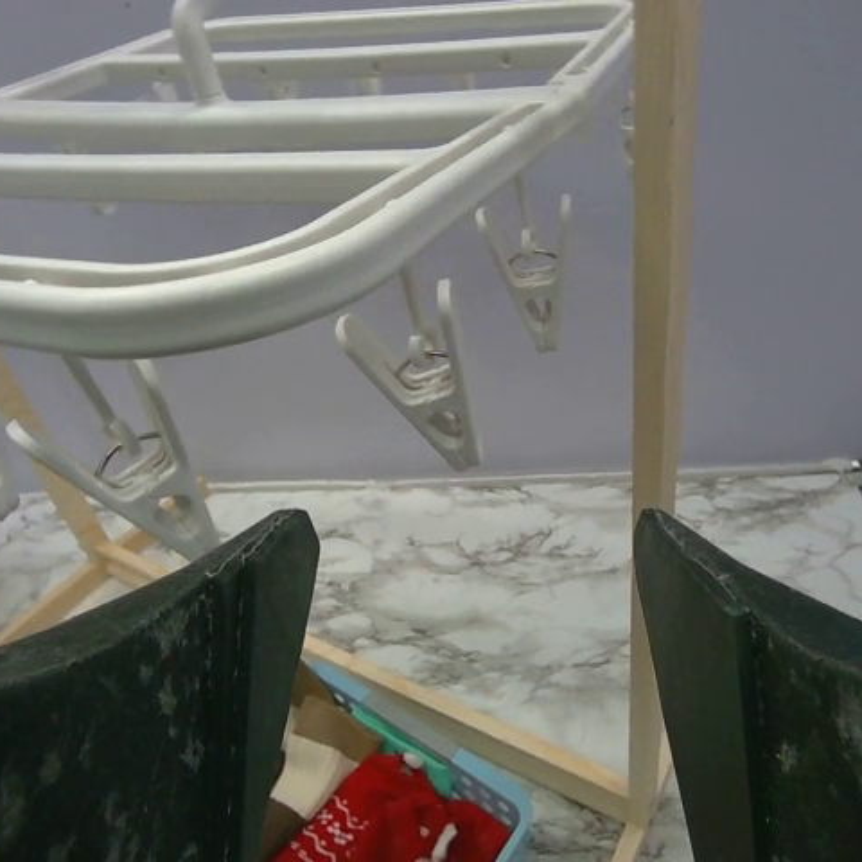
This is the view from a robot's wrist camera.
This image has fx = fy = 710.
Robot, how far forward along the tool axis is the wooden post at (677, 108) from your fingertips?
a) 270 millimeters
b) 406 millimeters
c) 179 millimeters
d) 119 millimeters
d
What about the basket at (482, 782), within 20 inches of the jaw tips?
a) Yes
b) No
a
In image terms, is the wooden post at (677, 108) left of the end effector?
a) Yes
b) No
b
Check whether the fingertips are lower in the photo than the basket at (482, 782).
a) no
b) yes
a
